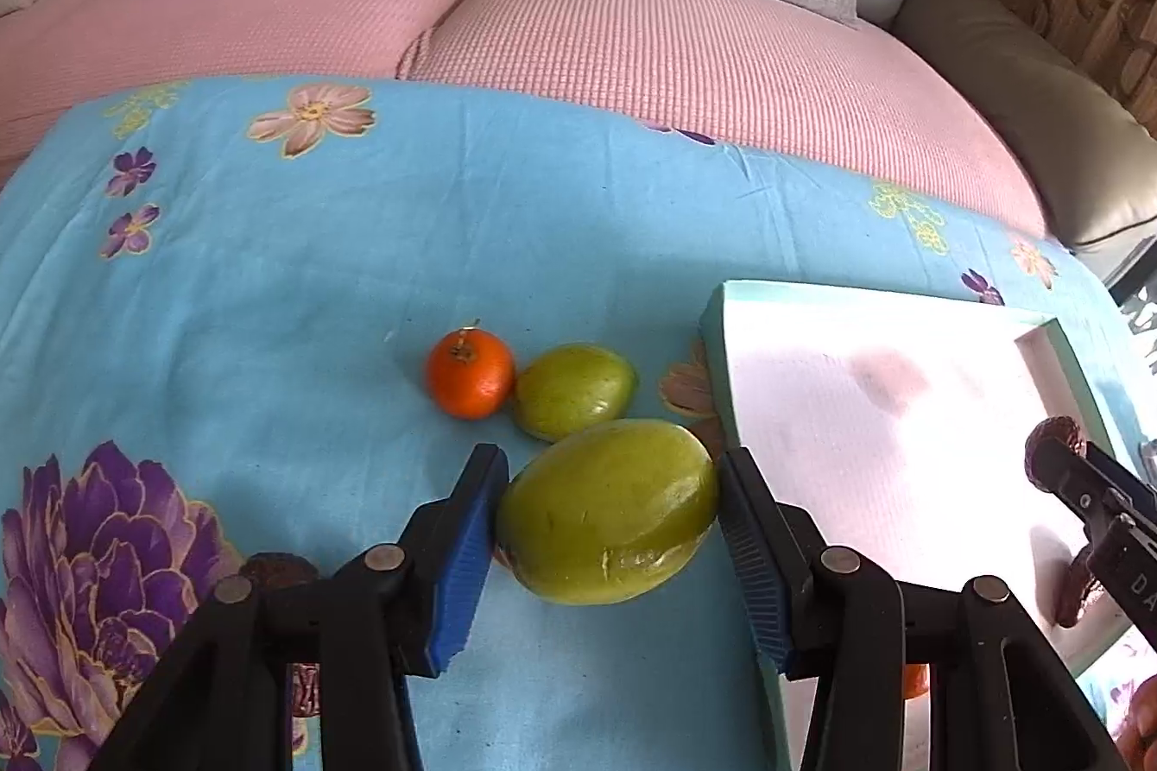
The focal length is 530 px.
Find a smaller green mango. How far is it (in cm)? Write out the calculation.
Location: (576, 389)
Edges: (512, 411), (632, 366)
Size in pixels = √((632 - 512)² + (411 - 366)²) = 128 px
True size ≈ 4.9 cm
Distance = focal length · true size / size in pixels = 530 · 4.9 / 128 = 20.3 cm
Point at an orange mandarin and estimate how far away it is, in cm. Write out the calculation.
Location: (470, 372)
Edges: (437, 406), (503, 341)
Size in pixels = √((503 - 437)² + (406 - 341)²) = 93 px
True size ≈ 3.5 cm
Distance = focal length · true size / size in pixels = 530 · 3.5 / 93 = 19.9 cm
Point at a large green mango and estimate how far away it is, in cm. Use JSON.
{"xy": [608, 513], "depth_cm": 9.3}
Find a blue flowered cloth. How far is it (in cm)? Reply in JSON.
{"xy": [252, 262], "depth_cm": 21.6}
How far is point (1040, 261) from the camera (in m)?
0.381
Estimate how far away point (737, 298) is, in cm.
23.3
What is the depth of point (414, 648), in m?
0.061
